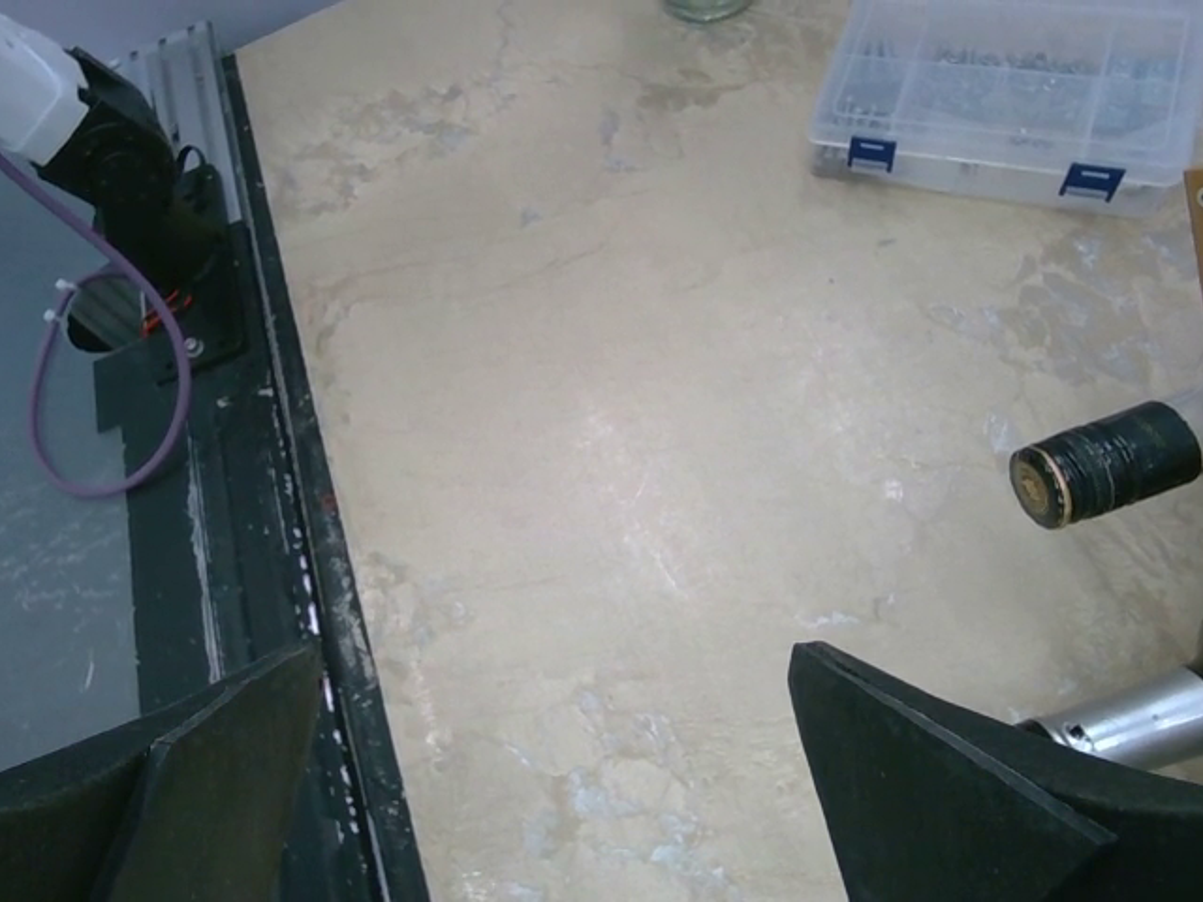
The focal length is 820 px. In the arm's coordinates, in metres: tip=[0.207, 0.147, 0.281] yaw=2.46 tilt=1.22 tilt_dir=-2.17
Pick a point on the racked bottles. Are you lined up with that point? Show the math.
Racked bottles: pixel (1145, 715)
Going straight down, the gripper lands at: (682, 796)
Gap right in the image ≈ 0.170 m
Gap up in the image ≈ 0.013 m
Image right, in the arm's axes = (cos(yaw), sin(yaw)) = (cos(2.46), sin(2.46)) = (-0.777, 0.630)
Image up, in the arm's axes = (-sin(yaw), cos(yaw)) = (-0.630, -0.777)
Move = gap right × image right + gap up × image up = 0.170 × (-0.777, 0.630) + 0.013 × (-0.630, -0.777) = (-0.140, 0.097) m
Target = tip + move = (0.207, 0.147) + (-0.140, 0.097) = (0.067, 0.244) m
Length of the move = √((-0.140)² + 0.097²) = 0.170 m
Lined up (within 0.02 m)? 0.170 ≥ 0.02, so no
